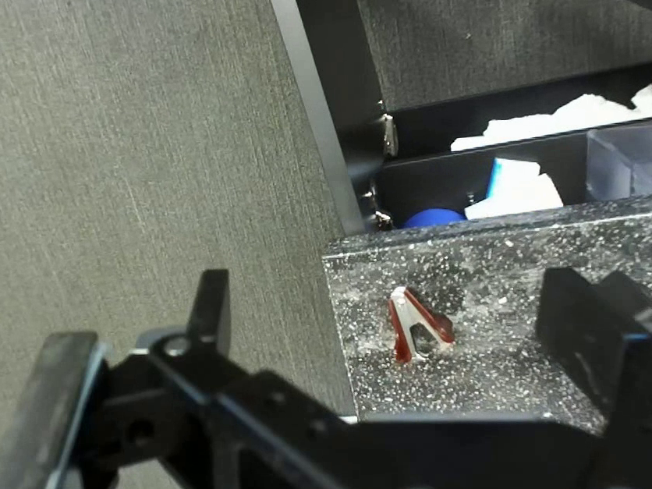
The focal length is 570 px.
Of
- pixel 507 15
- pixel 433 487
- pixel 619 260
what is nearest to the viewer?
pixel 433 487

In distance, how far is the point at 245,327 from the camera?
151.4cm

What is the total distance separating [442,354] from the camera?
1.583 feet

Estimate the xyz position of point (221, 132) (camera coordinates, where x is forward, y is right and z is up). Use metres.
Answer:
(1.315, -0.243, 0.260)

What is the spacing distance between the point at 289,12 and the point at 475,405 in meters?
0.359

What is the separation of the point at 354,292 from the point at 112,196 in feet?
3.604

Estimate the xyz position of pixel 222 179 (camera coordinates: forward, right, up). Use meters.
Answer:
(1.360, -0.249, 0.156)

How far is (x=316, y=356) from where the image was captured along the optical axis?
152.2cm

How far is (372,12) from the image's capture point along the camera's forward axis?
1179 millimetres

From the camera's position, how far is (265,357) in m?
1.542

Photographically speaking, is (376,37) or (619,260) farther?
(376,37)

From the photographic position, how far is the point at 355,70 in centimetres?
75.4

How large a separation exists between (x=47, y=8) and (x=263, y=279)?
0.808 meters

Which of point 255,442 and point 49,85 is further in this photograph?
point 49,85

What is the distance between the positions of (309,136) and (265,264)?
34.6 cm

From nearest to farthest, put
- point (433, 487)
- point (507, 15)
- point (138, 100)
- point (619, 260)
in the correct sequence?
point (433, 487), point (619, 260), point (507, 15), point (138, 100)

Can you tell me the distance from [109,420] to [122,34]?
1317mm

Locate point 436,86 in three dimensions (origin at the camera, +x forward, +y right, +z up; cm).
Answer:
(122.3, 23.2, 33.5)

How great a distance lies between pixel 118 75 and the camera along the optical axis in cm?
128.6

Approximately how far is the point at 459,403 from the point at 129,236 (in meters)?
1.143

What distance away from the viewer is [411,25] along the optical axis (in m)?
1.181

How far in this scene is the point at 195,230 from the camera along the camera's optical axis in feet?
4.654

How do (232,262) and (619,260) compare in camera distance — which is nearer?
(619,260)
